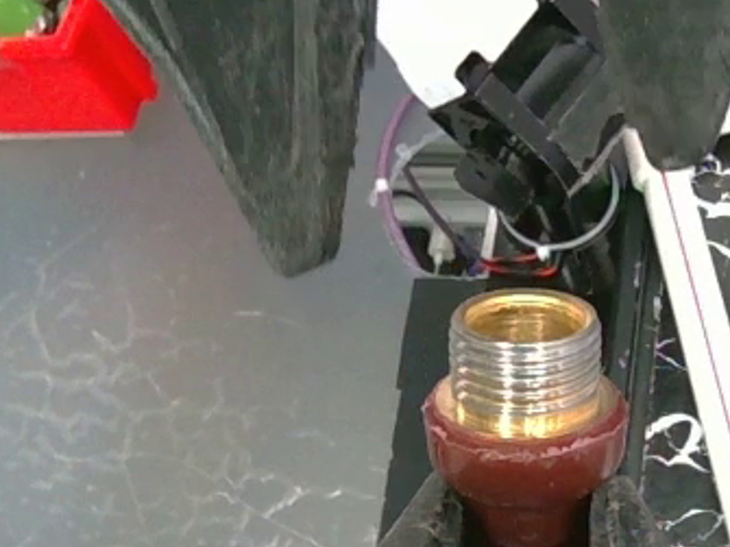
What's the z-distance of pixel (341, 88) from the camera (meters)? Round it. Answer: That's 0.11 meters.
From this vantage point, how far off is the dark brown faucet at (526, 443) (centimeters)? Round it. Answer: Maybe 12 centimeters.
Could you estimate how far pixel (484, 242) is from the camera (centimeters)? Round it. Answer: I'd say 52 centimeters.
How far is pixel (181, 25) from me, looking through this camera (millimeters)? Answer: Estimated at 117 millimeters.
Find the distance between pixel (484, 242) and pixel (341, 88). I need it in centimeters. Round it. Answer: It's about 42 centimeters.
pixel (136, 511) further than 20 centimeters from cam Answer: yes
